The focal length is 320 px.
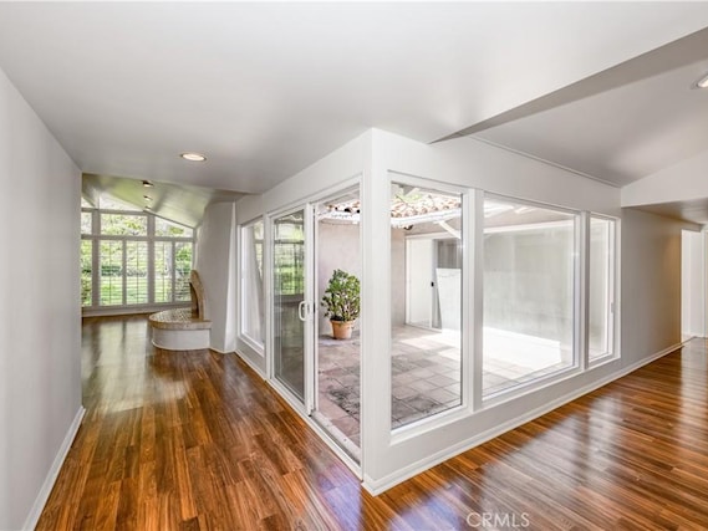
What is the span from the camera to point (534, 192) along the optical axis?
2988 millimetres

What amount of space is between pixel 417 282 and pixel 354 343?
60.6 inches

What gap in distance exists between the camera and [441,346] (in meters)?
3.93

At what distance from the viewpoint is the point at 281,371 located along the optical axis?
3697 mm

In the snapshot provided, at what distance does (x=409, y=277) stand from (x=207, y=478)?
4.18 m

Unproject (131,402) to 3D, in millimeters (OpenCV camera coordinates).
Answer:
(-2292, 1414, 3382)

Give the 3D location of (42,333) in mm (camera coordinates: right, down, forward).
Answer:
(-1914, 423, 2035)

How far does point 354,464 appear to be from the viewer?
2.25 meters

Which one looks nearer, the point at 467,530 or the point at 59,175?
the point at 467,530

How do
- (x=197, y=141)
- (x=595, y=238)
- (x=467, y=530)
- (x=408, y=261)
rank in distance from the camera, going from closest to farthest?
(x=467, y=530) < (x=197, y=141) < (x=595, y=238) < (x=408, y=261)

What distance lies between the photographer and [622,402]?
129 inches

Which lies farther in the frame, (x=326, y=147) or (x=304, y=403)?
(x=304, y=403)

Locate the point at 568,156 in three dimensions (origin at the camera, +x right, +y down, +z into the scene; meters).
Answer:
(2.02, -1.03, 2.97)

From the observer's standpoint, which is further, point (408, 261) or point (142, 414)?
point (408, 261)

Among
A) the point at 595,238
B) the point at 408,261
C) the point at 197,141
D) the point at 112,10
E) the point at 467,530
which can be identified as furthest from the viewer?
the point at 408,261

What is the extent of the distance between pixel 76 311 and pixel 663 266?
7.35m

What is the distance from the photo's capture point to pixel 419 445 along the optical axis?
2234 mm

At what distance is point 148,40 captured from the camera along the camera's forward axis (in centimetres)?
126

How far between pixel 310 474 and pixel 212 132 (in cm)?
241

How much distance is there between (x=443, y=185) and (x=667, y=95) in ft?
5.36

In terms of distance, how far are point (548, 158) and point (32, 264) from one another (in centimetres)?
397

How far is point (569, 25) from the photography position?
116 cm

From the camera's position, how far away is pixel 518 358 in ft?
11.2
